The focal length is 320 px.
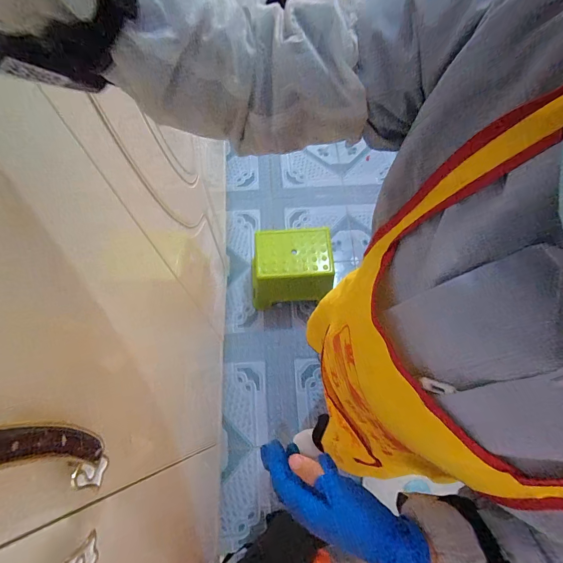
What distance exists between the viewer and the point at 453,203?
220mm

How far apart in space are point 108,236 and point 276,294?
745mm

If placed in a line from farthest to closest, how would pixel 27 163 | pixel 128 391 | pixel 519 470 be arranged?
1. pixel 128 391
2. pixel 27 163
3. pixel 519 470

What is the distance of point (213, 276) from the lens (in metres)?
1.57

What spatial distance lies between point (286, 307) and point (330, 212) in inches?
25.82

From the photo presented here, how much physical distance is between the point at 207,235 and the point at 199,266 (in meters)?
0.19

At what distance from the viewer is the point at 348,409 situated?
50.5 cm

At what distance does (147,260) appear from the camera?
129.4 centimetres

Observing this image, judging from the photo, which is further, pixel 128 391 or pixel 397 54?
pixel 128 391

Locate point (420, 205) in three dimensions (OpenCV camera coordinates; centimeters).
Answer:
(10.8, -5.9, 24.8)

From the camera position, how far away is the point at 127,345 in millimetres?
1318

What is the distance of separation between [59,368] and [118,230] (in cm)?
55.1

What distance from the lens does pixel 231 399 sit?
4.705 feet

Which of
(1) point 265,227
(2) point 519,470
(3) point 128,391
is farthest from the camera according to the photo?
(1) point 265,227

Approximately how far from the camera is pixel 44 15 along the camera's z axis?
0.540 ft

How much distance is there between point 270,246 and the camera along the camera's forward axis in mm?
1388

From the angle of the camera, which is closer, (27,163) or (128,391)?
(27,163)

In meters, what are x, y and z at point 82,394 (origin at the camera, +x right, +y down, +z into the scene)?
(-0.764, 0.433, 1.222)

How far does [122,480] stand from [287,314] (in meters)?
0.94

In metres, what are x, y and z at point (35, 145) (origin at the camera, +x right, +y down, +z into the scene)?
(-0.670, -0.369, 0.868)

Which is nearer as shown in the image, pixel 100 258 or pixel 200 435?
pixel 100 258

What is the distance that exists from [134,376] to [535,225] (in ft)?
4.73

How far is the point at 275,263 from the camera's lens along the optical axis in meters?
1.34
